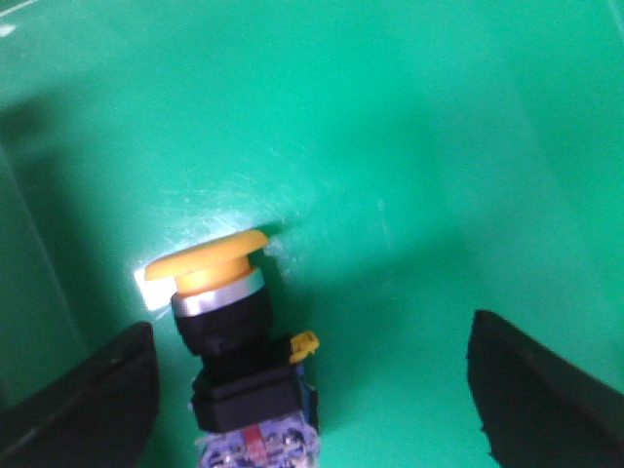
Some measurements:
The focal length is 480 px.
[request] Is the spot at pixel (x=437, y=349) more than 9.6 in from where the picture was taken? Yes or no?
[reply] no
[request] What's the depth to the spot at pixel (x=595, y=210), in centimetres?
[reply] Looks like 17.7 cm.
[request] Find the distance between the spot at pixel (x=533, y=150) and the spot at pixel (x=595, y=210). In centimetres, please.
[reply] Looks like 3.1 cm.
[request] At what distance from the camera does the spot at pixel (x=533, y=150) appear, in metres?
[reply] That's 0.176 m.
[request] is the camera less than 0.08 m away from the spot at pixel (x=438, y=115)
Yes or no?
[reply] no
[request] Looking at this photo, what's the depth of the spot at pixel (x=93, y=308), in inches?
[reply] The depth is 6.8 in.
